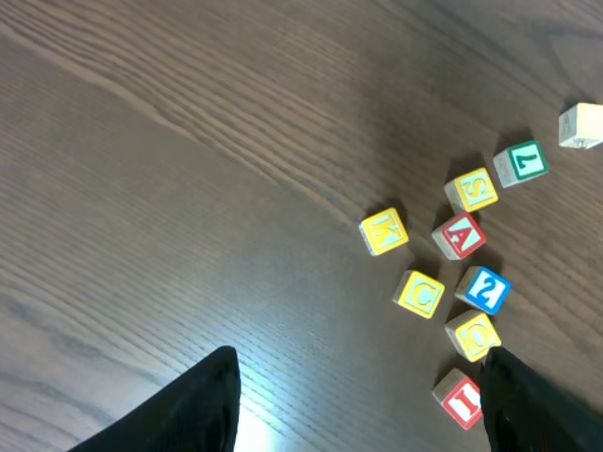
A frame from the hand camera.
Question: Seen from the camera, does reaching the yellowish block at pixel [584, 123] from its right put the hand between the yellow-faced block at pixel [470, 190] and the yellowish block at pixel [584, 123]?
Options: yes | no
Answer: no

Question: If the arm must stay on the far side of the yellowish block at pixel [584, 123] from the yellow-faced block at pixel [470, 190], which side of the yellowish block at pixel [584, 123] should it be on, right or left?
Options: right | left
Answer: right

